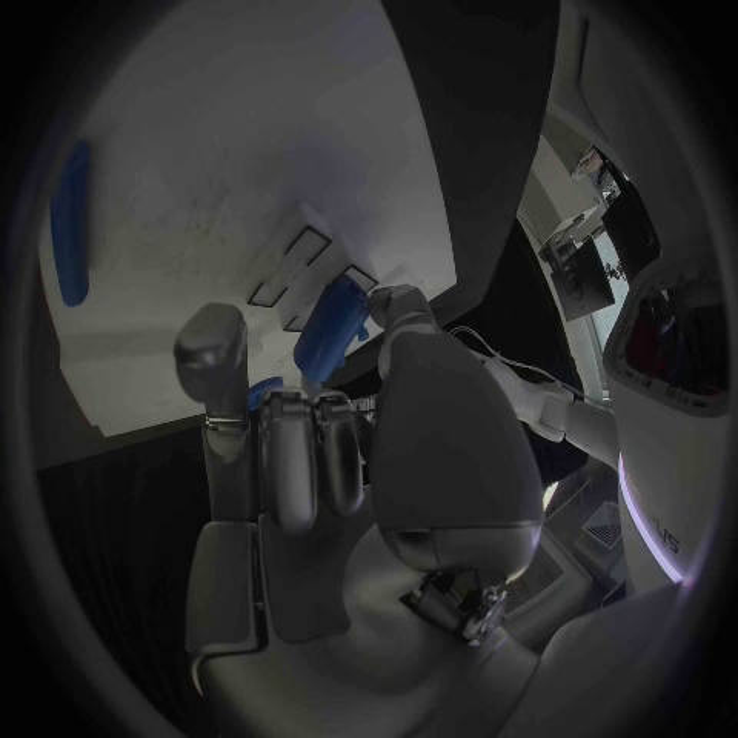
The range from the camera to the board at x=231, y=186 is 60 mm.
Measured from the camera, pixel x=452, y=252 is 203 mm away.
From the camera's viewpoint, the closer of pixel x=498, y=289 and pixel x=380, y=142 is pixel x=380, y=142.
From where the picture was taken, pixel x=354, y=159 is about 75 mm away.
The board at x=231, y=186 and pixel x=292, y=246 sit about 37 mm from each other.
From the camera's viewpoint, the farther of pixel x=315, y=146 and pixel x=292, y=246 is pixel x=292, y=246.
The camera sees pixel x=346, y=139 at a depth of 65 mm.
